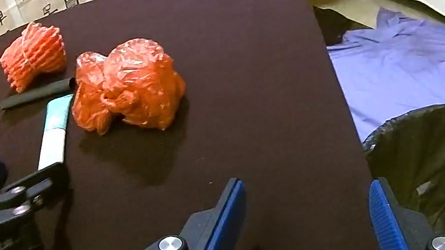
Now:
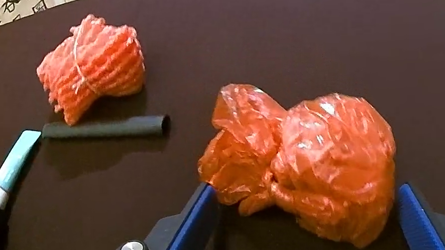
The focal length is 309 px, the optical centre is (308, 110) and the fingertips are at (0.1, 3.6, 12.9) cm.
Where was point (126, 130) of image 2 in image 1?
[48, 91]
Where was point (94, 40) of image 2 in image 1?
[33, 35]
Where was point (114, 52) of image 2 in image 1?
[44, 41]
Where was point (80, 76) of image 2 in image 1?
[24, 58]
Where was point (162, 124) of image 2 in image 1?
[69, 83]
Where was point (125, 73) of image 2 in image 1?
[51, 55]
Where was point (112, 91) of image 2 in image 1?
[44, 68]
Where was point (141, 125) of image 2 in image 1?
[57, 86]
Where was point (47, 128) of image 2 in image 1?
[5, 101]
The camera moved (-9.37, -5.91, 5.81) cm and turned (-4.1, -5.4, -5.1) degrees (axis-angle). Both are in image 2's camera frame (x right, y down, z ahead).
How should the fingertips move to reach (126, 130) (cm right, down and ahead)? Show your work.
Match in image 1: (48, 91)
Lens distortion: too large to triangulate
Depth by eye ~ 14.5 cm
Right of the camera ~ -9.8 cm
Down from the camera ~ 1.1 cm
From the fingertips = (right, down, depth) - fingertips = (-9.8, 1.1, 14.5) - (0.1, 3.6, 12.9) = (-9.9, -2.5, 1.6) cm
Is that point where the fingertips would close? no
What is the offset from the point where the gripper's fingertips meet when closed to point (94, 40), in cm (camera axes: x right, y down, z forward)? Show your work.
Match in image 1: (33, 35)
Lens distortion: too large to triangulate
Depth by eye ~ 13.8 cm
Right of the camera ~ -11.9 cm
Down from the camera ~ -3.9 cm
From the fingertips = (right, down, depth) - fingertips = (-11.9, -3.9, 13.8) - (0.1, 3.6, 12.9) = (-12.0, -7.5, 0.9) cm
Is that point where the fingertips would close? no
